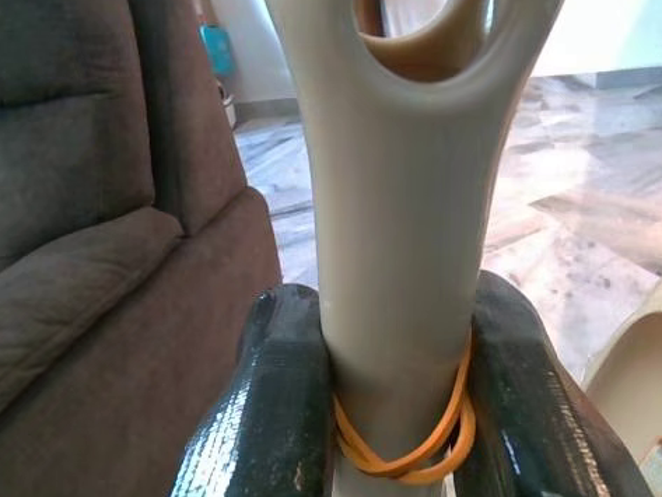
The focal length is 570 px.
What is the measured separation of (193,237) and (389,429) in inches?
33.85

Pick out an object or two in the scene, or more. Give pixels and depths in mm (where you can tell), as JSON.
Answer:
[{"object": "orange rubber band", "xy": [403, 461]}, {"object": "cream broom handle", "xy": [399, 153], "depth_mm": 59}]

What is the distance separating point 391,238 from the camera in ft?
0.206

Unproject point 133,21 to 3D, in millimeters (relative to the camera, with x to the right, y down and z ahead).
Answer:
(-294, -336, 873)

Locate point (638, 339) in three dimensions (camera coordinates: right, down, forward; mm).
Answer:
(268, 79, 485)

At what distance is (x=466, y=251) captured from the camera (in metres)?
0.066

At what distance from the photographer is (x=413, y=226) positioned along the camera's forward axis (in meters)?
0.062

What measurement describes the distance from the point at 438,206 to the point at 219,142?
0.936 m

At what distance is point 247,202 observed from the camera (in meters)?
1.019

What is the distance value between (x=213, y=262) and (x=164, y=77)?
29.0 centimetres

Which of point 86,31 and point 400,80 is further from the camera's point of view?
point 86,31

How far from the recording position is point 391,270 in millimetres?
65

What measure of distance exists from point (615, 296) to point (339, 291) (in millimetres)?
1335

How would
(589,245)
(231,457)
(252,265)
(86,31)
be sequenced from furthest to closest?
1. (589,245)
2. (252,265)
3. (86,31)
4. (231,457)

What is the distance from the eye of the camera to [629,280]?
4.190ft

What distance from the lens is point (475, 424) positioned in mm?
68

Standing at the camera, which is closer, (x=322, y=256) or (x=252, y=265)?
(x=322, y=256)

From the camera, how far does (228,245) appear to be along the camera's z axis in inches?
37.70
